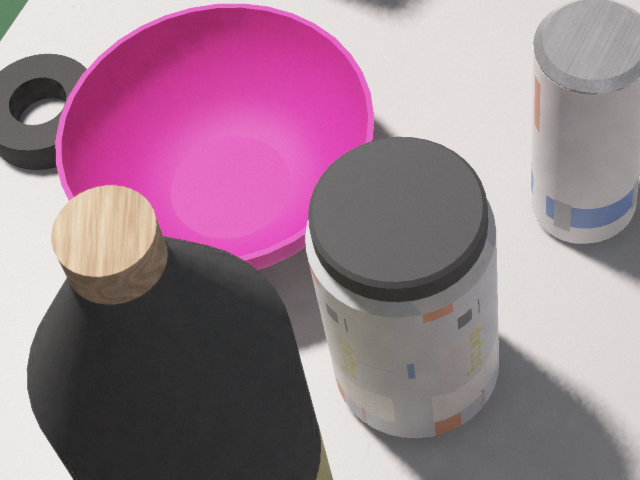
### In this photo, does the can at pixel (586, 120) lie less than 32 centimetres from the point the shot was taken from?
no

### In this picture, how far from the camera is the bottle at pixel (166, 357) (centimeters)? Spell it out.
forty-four centimetres

### What depth does the camera see the jar at pixel (406, 284) at (centimeters)? Spell it out.
fifty-nine centimetres

### Could you work out the distance between the can at pixel (586, 120) and the jar at pixel (406, 284) (centimeters)? Spell it out.
thirteen centimetres

### What's the camera depth reading for the point at (350, 440) (centimeters)? Spell it out.
seventy-two centimetres

### What is the distance between the camera and the point at (452, 287) (centimeters)? Spell it out.
sixty-one centimetres

